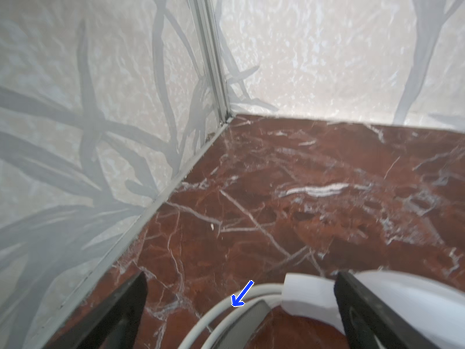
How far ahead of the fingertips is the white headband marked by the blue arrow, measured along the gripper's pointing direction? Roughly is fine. 6 centimeters
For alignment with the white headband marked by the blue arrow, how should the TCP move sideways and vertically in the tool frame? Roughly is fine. Left 0 centimeters / down 11 centimeters
